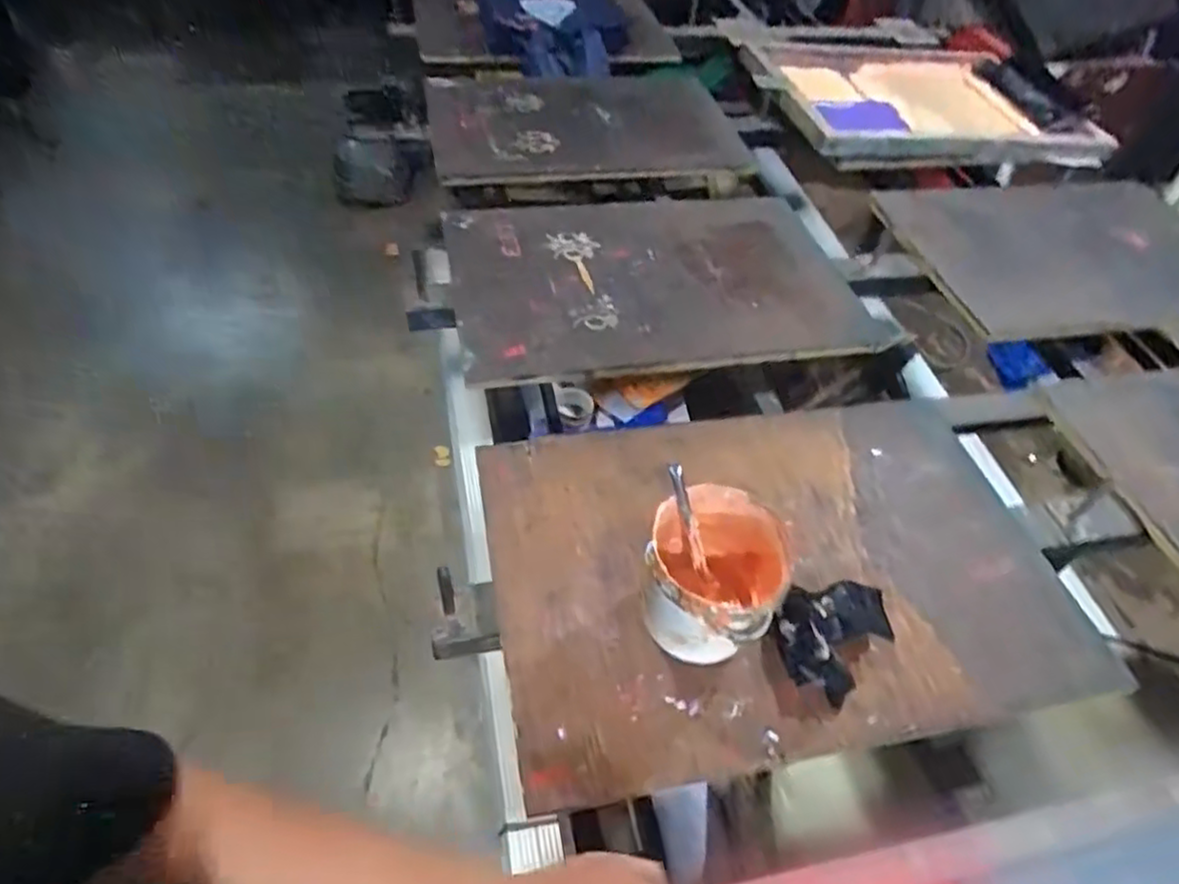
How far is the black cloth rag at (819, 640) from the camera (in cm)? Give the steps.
Edge pixels: (873, 586), (796, 685)
True span ~ 11.9 cm
Span in pixels = sqrt((873 - 796)**2 + (685 - 586)**2) = 125 px
Focal length ~ 700 px
Depth = focal length * true span / span in pixels = 700 * 11.9 / 125 = 66.6 cm
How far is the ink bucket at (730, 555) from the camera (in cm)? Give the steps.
Edge pixels: (710, 482), (710, 665)
True span ~ 16.8 cm
Span in pixels = 665 - 482 = 183 px
Depth = focal length * true span / span in pixels = 700 * 16.8 / 183 = 64.3 cm
